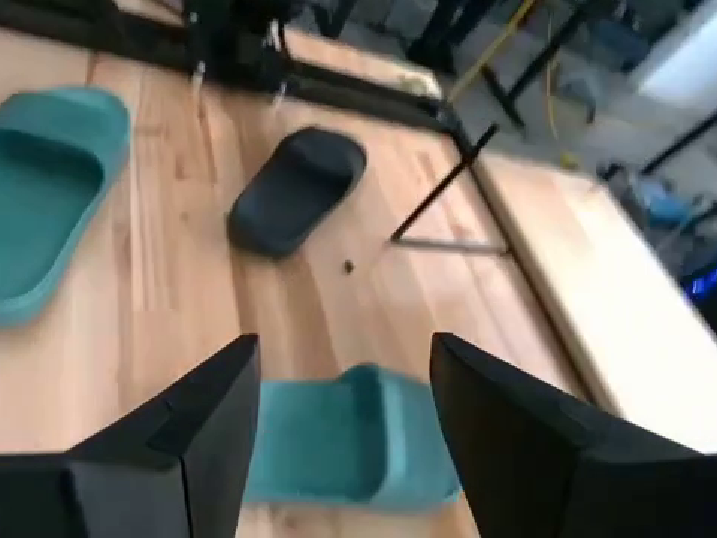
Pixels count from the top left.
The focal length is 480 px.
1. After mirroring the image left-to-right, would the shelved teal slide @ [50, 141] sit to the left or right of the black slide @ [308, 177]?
right
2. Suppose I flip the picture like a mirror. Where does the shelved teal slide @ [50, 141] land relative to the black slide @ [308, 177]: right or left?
right
